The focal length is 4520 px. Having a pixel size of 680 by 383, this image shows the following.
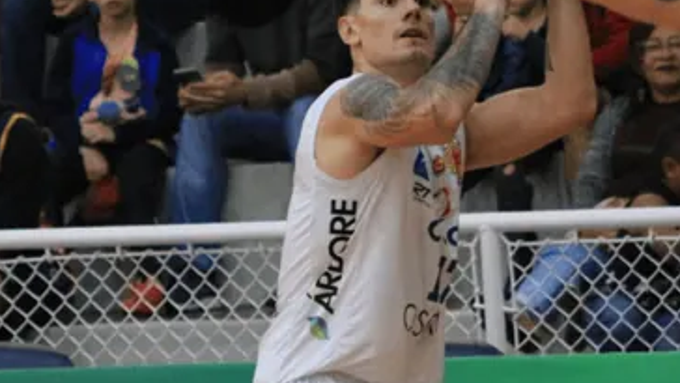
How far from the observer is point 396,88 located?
11084 millimetres

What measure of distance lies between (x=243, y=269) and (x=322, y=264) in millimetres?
6780

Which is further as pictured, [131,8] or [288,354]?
[131,8]

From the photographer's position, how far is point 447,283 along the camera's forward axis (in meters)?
11.6

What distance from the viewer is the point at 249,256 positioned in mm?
18506

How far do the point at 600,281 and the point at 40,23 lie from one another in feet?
18.3

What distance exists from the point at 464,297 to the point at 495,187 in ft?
7.60

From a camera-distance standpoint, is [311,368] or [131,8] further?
[131,8]

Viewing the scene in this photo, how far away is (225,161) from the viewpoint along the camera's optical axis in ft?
62.3

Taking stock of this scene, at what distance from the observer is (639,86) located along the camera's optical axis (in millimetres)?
17768

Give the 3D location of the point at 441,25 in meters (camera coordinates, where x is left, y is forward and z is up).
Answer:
(-0.39, 17.48, 0.64)

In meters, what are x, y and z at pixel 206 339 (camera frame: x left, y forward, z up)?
(0.48, 16.13, -0.53)

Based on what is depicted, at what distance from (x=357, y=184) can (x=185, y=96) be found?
7.45m

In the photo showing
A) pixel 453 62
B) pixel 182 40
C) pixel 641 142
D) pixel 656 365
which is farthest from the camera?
pixel 182 40

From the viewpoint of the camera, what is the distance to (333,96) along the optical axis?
37.2ft

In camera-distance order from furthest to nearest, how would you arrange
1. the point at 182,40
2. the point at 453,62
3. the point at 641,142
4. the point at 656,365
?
the point at 182,40 > the point at 641,142 > the point at 656,365 > the point at 453,62

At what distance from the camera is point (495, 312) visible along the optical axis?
49.7ft

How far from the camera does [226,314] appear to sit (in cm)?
1779

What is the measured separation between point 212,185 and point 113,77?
3.14ft

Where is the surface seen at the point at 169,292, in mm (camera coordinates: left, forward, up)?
(613, 16228, -362)

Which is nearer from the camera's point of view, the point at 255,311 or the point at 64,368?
the point at 64,368

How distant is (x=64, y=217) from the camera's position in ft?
64.3

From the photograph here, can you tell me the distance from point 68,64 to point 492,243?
519 centimetres
